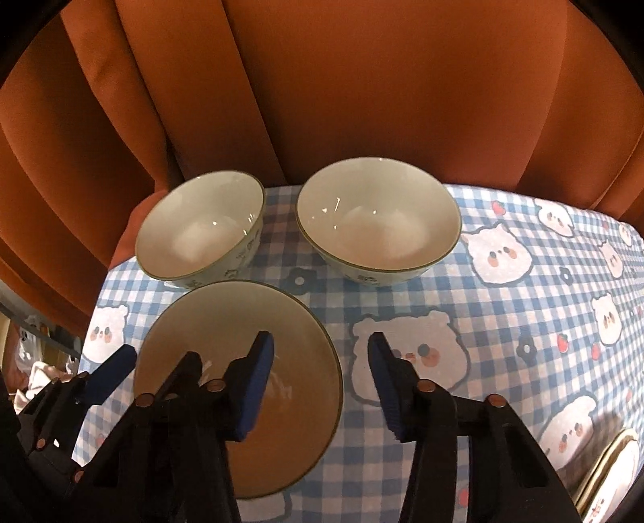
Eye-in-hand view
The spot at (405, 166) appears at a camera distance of 19.6 cm.
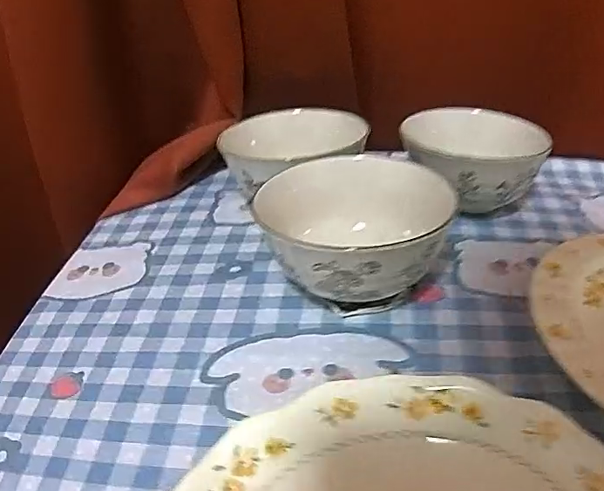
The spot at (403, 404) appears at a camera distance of 23.6 cm.
